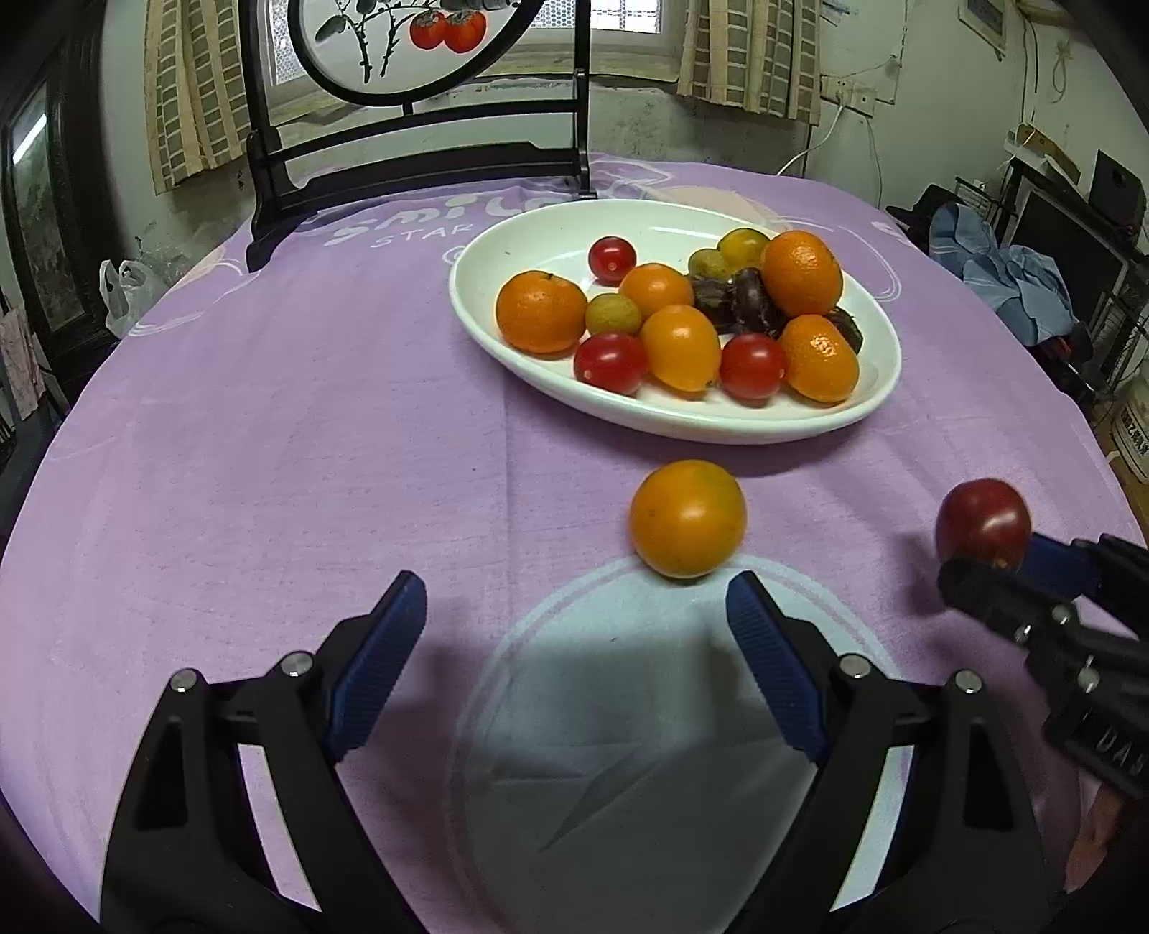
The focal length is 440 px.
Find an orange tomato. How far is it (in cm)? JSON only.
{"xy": [689, 518], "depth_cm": 12.4}
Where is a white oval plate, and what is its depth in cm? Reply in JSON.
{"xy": [502, 243], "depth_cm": 26.1}
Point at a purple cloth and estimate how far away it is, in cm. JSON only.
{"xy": [617, 718], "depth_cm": 11.3}
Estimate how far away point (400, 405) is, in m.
0.19
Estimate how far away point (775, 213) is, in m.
0.37
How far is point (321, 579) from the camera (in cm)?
13.6
